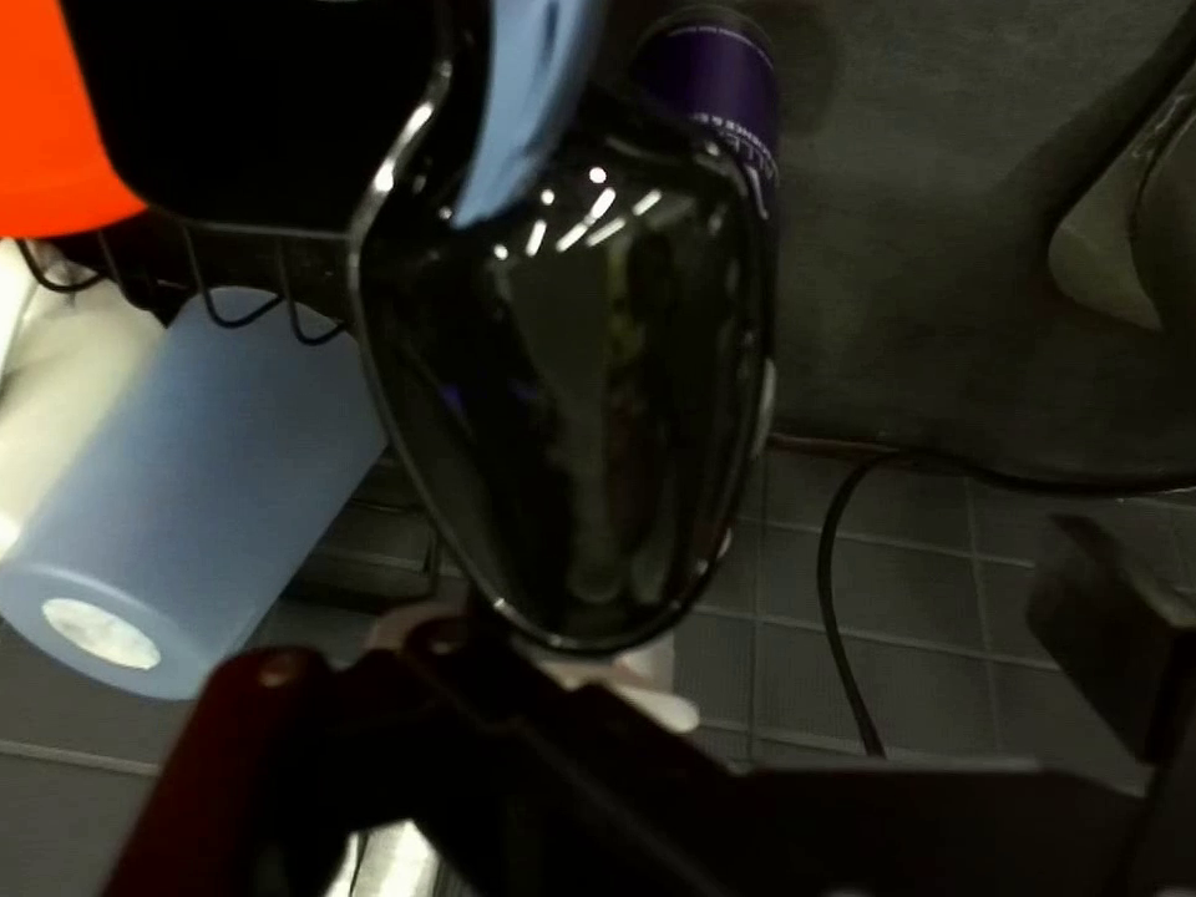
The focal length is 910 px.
In a mirrored copy of this image, which would be further left, the blue cup or the white mug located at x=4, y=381?
The blue cup

If the blue cup is pushed straight away from the white mug, which way does the blue cup slide in the image, right or left?
Right

